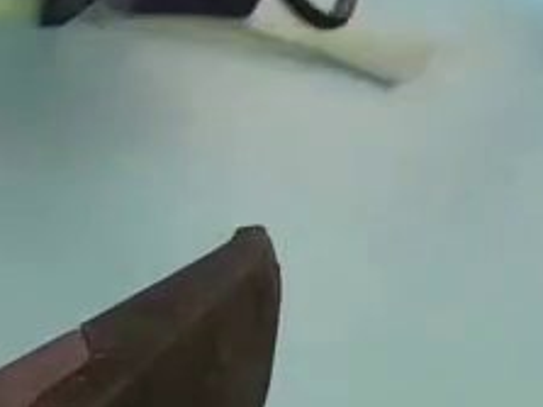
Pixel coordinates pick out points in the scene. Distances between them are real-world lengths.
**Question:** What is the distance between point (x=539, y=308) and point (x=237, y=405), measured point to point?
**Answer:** approximately 0.269 metres

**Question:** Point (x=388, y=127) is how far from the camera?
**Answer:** approximately 0.388 metres

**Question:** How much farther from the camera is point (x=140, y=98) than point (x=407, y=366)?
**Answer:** approximately 0.060 metres

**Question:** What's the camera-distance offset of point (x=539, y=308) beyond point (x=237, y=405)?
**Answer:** approximately 0.239 metres

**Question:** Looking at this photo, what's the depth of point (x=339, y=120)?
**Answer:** approximately 0.383 metres

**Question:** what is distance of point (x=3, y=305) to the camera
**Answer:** approximately 0.276 metres

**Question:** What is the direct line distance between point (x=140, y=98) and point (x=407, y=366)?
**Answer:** approximately 0.162 metres

